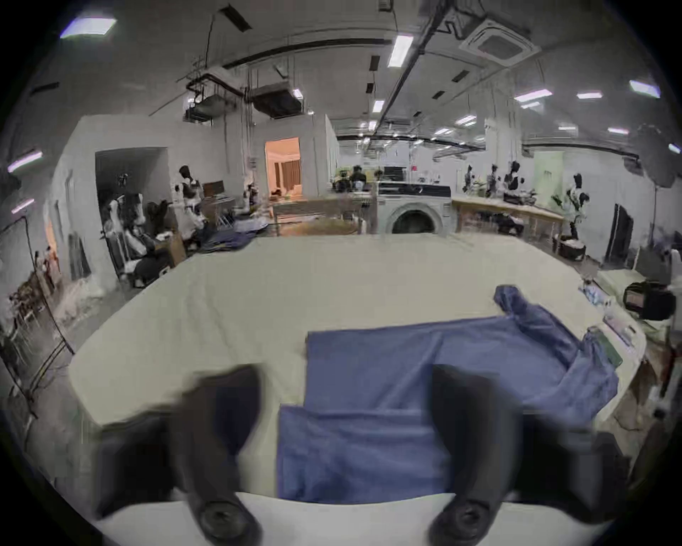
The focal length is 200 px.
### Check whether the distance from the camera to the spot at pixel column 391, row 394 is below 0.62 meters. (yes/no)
yes

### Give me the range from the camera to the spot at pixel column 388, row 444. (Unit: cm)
19 centimeters

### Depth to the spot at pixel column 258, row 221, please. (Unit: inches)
142 inches

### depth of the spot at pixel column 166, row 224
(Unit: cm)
324 centimeters

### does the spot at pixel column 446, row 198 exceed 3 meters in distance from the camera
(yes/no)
no

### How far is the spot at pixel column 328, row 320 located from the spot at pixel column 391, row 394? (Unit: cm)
22 centimeters

